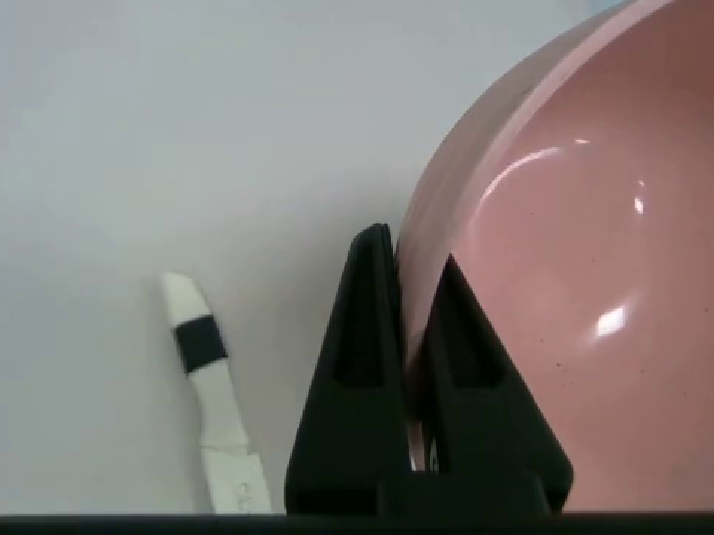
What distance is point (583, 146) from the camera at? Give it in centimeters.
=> 15.2 cm.
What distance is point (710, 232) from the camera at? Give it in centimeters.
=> 15.7 cm.
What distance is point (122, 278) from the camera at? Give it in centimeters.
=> 26.1 cm.
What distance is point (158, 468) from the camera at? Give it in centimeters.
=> 23.1 cm.
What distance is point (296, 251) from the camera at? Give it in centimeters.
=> 31.7 cm.
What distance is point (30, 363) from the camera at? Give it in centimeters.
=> 22.7 cm.
